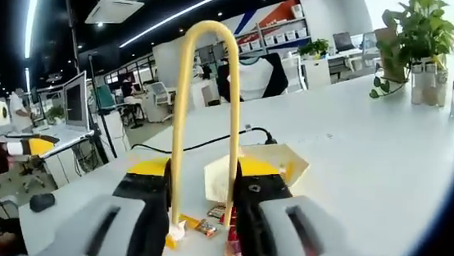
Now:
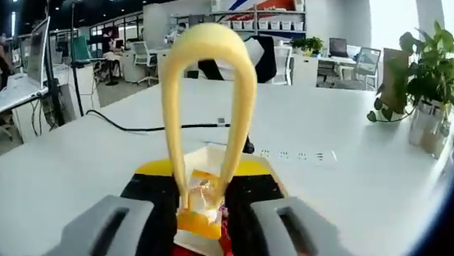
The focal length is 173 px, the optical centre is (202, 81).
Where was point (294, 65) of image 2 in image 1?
[306, 71]
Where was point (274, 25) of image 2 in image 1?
[280, 38]
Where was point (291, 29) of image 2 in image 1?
[296, 38]
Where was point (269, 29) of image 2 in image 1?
[276, 44]
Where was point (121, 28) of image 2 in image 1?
[135, 72]
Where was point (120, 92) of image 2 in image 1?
[146, 132]
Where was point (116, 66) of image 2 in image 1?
[138, 109]
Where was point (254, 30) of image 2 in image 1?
[262, 48]
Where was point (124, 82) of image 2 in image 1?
[148, 123]
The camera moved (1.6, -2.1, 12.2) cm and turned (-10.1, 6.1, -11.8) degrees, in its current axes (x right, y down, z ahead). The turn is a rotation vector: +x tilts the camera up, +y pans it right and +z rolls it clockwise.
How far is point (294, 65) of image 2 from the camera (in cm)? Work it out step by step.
Same point in image 1: (306, 71)
Lens distortion: too large to triangulate
Depth by eye ≈ 225.5 cm
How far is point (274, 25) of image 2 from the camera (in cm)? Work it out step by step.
Same point in image 1: (280, 38)
Lens distortion: too large to triangulate
Depth by eye ≈ 411.4 cm
